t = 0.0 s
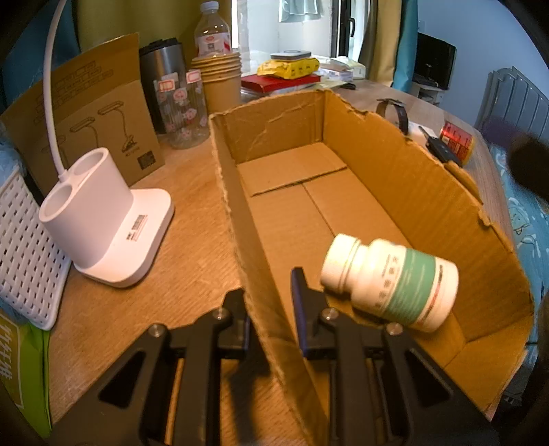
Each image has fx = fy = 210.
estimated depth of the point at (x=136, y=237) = 6 inches
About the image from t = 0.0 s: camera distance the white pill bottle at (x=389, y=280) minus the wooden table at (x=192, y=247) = -3 inches
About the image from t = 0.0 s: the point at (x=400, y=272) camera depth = 3 inches
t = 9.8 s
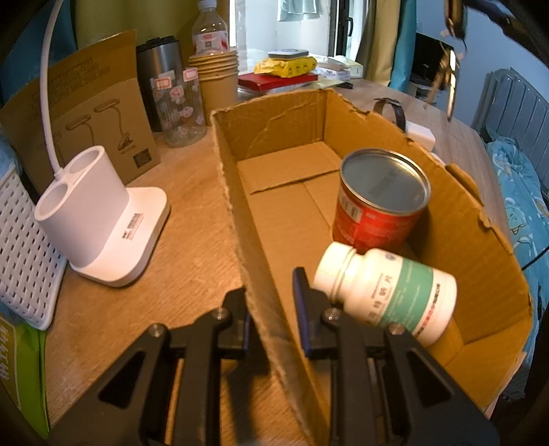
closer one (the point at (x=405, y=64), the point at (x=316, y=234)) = The point at (x=316, y=234)
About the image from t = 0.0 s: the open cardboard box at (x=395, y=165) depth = 5 inches
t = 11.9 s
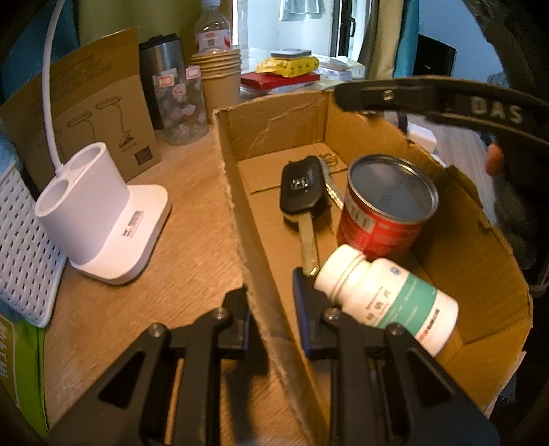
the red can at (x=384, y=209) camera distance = 4 inches
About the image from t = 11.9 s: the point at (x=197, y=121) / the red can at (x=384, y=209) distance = 10 inches
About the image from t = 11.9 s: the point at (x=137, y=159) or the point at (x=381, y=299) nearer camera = The point at (x=381, y=299)
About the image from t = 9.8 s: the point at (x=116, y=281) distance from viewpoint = 5 inches
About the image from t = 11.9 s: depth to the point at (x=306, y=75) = 15 inches
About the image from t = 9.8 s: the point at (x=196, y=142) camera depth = 10 inches
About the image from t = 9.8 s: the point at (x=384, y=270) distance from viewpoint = 3 inches
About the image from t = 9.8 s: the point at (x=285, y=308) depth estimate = 5 inches
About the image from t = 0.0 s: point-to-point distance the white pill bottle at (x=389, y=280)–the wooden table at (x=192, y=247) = 5 inches
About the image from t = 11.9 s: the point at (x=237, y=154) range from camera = 8 inches
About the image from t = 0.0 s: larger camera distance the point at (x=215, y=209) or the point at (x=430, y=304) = The point at (x=215, y=209)
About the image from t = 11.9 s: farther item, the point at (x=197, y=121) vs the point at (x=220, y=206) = The point at (x=197, y=121)
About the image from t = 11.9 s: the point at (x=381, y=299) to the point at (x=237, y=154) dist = 7 inches
